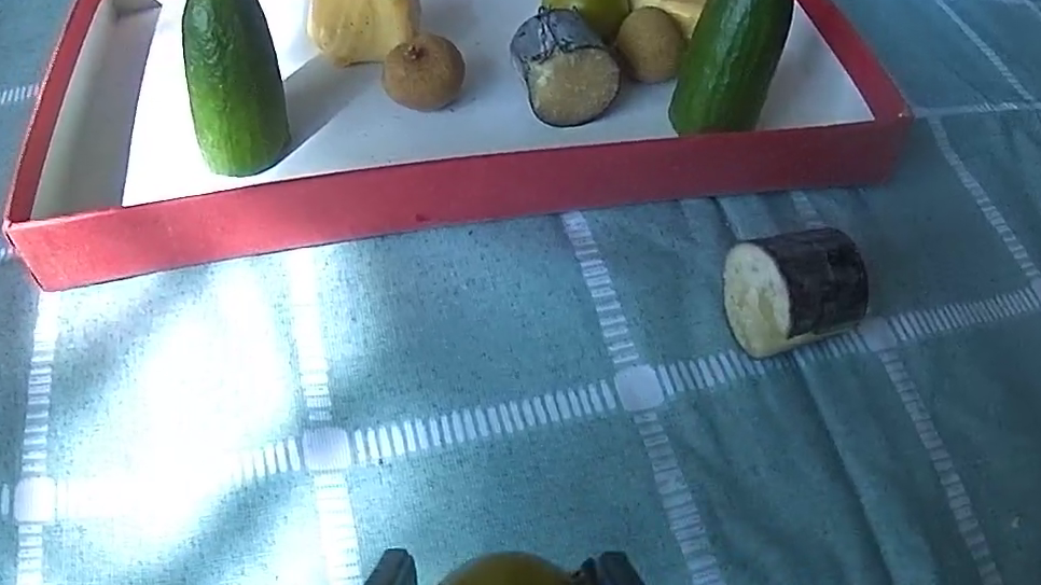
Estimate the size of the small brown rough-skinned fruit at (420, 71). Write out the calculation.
True span ≈ 2.9 cm
Edges: (382, 66), (464, 77)
Span in the image = √((464 - 382)² + (77 - 66)²) = 83 px
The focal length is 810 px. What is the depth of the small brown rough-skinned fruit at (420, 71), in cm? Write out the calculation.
Distance from the camera = focal length · true span / span in the image = 810 · 2.9 / 83 = 28.3 cm
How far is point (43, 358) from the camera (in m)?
0.23
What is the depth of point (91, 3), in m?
0.30
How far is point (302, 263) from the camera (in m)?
0.25
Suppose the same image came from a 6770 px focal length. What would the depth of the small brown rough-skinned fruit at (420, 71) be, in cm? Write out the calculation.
Distance from the camera = focal length · true span / span in the image = 6770 · 2.9 / 83 = 236.5 cm
